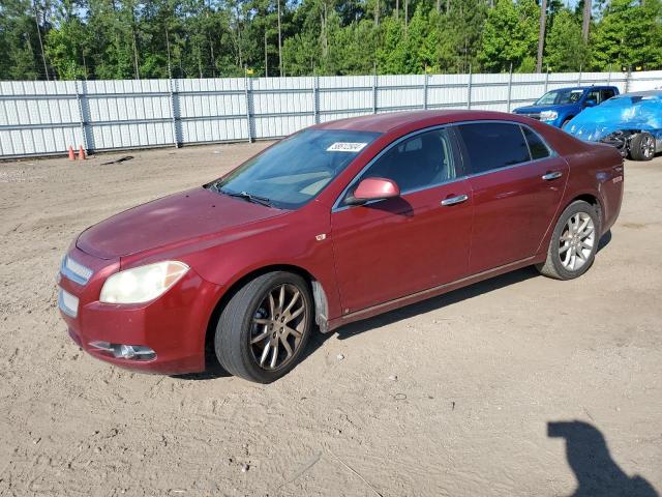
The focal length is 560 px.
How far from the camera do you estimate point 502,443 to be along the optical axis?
9.80 ft

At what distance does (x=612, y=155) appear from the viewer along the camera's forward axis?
5539 mm

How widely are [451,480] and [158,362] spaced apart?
69.2 inches

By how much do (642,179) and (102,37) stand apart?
60.0 m

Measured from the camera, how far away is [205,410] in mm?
3369

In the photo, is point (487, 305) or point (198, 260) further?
point (487, 305)

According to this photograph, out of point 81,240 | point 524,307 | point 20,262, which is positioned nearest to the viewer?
point 81,240

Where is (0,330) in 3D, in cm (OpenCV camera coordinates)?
(-264, 66, 451)

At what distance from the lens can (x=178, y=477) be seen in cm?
279

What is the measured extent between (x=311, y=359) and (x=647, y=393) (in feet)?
6.95

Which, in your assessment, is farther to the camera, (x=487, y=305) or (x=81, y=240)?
(x=487, y=305)

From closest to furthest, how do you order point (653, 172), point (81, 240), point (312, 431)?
point (312, 431) < point (81, 240) < point (653, 172)

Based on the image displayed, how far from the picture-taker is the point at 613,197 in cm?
556

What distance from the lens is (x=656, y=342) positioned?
13.3 ft

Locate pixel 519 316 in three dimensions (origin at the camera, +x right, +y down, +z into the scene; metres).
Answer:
(1.53, 0.55, 4.57)

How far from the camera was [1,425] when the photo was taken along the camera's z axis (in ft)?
10.7

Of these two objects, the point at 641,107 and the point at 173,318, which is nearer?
the point at 173,318

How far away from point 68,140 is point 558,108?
50.8ft

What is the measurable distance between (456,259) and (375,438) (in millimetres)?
1751

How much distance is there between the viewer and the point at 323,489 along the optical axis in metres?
2.70

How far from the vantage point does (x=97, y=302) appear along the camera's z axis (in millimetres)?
3279

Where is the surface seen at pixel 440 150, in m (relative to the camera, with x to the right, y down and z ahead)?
(0.83, -0.75, 4.32)

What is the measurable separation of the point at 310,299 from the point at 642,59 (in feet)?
150
